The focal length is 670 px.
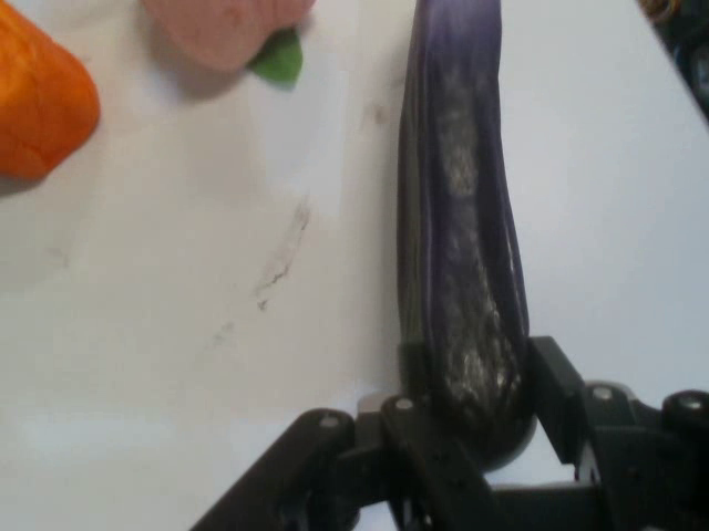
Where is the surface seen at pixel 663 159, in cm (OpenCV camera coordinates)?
(12.6, -4.3, 27.6)

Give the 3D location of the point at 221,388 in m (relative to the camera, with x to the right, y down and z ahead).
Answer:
(-0.052, 0.048, 0.258)

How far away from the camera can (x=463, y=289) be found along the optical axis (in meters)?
0.180

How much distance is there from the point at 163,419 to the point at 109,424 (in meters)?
0.020

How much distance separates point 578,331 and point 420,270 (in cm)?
10.6

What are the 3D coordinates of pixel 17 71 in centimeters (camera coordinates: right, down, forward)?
(-11.7, -6.7, 23.5)

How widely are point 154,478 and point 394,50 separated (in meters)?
0.198

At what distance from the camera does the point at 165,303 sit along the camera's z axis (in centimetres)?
26.6

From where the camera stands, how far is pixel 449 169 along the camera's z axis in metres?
0.190

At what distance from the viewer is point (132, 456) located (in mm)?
253

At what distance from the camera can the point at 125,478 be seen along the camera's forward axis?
0.825 feet

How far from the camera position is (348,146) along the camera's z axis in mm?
280

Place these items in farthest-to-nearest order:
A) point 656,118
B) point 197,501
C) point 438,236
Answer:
point 656,118 → point 197,501 → point 438,236

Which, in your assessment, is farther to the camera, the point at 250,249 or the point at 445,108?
the point at 250,249

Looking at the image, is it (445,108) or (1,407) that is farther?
(1,407)

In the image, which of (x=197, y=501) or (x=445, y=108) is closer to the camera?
(x=445, y=108)

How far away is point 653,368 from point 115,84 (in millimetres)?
246

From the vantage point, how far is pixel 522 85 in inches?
11.15

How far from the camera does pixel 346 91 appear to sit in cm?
28.5

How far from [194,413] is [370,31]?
17.4 cm

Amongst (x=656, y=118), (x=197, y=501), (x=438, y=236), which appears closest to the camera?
(x=438, y=236)

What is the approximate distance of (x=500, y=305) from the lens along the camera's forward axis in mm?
179

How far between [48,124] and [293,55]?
101mm
